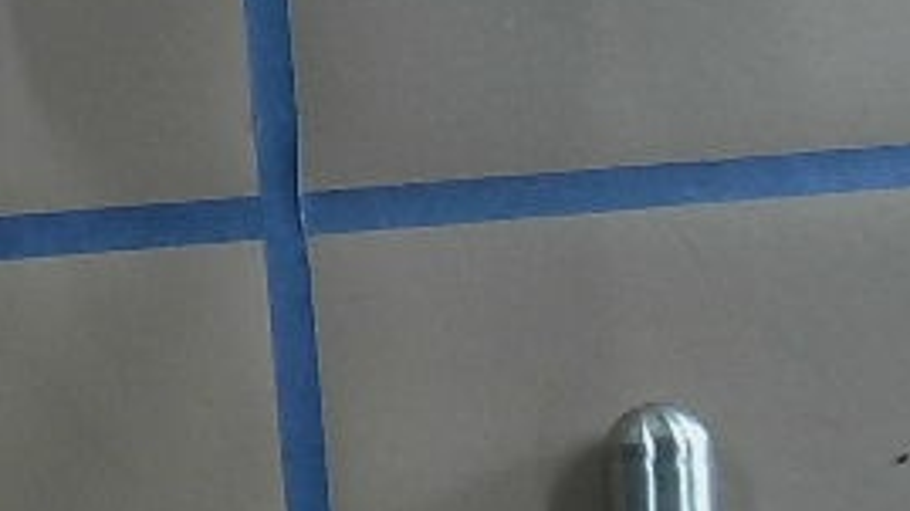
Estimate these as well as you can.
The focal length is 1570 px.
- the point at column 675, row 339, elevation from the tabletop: 0.0 centimeters
